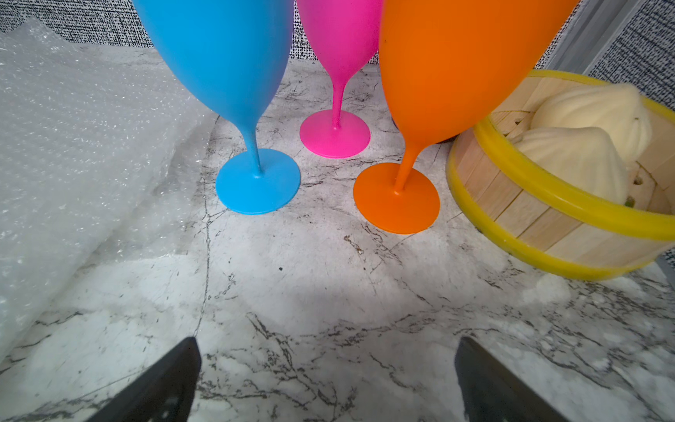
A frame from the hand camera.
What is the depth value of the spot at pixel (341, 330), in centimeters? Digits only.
16.7

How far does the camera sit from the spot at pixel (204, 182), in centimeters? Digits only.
23.2

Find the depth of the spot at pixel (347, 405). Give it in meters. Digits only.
0.145

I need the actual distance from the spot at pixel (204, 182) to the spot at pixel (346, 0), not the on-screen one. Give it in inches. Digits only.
6.9

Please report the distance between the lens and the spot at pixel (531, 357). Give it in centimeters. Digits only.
16.5

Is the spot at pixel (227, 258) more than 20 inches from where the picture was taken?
no

